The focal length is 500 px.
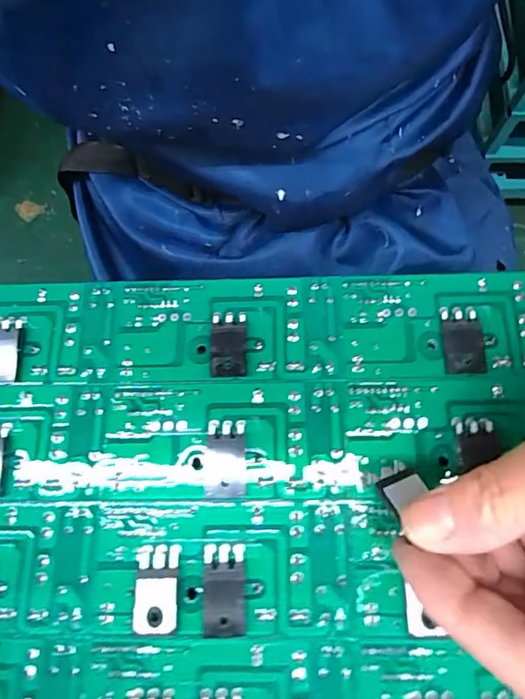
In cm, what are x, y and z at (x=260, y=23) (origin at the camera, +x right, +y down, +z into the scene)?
(-0.1, -11.4, 15.5)

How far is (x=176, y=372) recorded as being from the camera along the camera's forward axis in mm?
212

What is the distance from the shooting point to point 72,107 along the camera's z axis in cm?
20.3

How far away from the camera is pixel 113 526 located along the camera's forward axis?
8.13 inches

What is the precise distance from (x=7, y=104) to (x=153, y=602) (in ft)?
4.194

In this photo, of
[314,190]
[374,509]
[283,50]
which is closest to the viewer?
[283,50]

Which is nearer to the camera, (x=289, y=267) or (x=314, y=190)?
(x=314, y=190)

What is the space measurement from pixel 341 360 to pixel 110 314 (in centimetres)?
10.0

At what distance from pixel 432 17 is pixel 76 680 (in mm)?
276

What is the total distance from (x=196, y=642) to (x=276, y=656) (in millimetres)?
28

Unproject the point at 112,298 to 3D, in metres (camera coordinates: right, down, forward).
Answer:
(-0.065, -0.025, 0.218)

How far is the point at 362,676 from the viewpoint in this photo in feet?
0.636

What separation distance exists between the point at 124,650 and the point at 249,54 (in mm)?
219

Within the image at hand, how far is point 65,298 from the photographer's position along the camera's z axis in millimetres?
221

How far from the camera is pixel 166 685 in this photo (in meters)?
0.199

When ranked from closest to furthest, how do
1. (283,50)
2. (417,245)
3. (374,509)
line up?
(283,50) → (374,509) → (417,245)

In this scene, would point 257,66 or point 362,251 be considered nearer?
point 257,66

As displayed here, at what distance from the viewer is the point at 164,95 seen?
0.192 meters

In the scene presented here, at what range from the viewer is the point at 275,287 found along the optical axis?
21.3 centimetres

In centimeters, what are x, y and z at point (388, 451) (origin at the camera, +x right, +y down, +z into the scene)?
(4.9, 3.7, 20.1)

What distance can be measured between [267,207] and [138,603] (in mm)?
200

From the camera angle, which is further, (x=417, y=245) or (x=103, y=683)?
(x=417, y=245)

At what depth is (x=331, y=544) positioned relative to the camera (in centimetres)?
20.0
